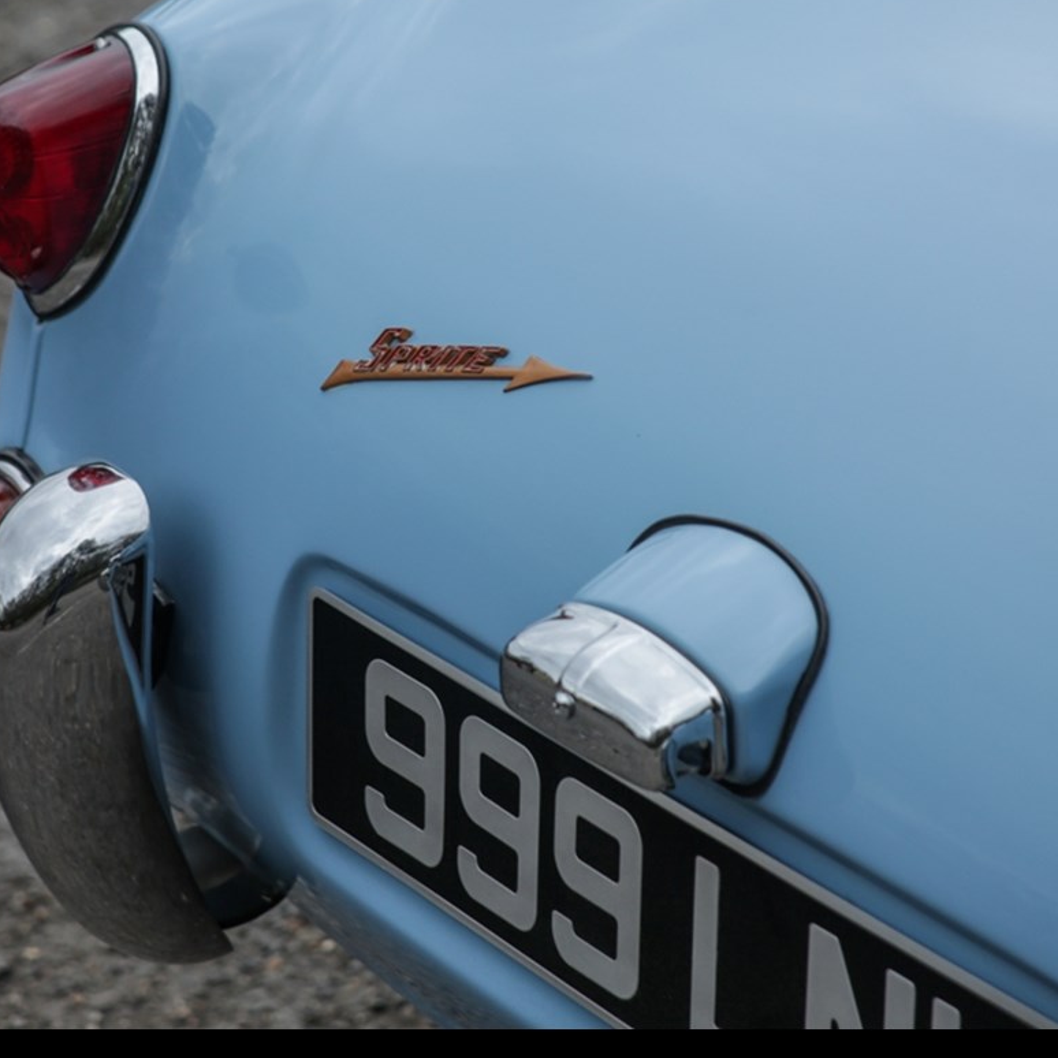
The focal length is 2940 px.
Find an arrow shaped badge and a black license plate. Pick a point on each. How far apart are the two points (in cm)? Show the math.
Arrow shaped badge: pixel (440, 364), depth ≈ 117.7 cm
Black license plate: pixel (592, 861), depth ≈ 113.1 cm
Difference across the image ≈ 20.1 cm
Depth difference = 117.7 − 113.1 = 4.6 cm
Total distance = √(difference across the image² + depth difference²) = √(20.1² + 4.6²) = 20.6 cm
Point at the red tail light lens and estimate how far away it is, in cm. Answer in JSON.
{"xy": [62, 163], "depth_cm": 131.0}
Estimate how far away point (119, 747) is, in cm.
128.4
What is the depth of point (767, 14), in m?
1.198
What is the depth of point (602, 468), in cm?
112.3
